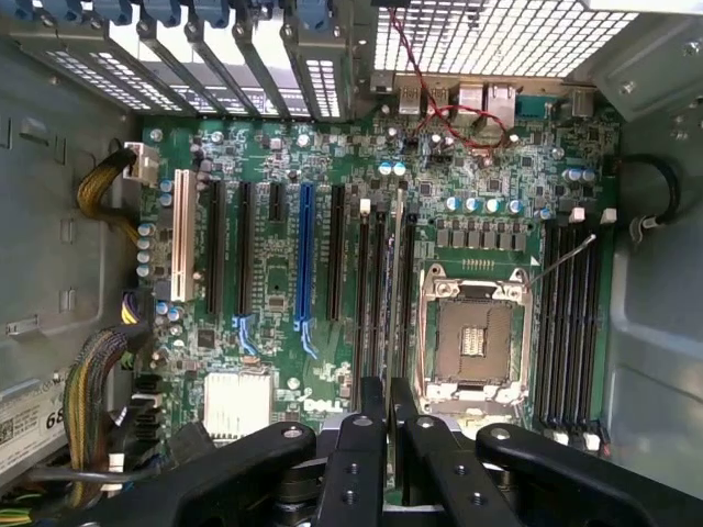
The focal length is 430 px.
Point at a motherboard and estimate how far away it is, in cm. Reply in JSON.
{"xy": [315, 258], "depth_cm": 29.4}
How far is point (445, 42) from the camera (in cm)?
21.1
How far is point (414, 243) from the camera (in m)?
0.29
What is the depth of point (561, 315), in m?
0.29
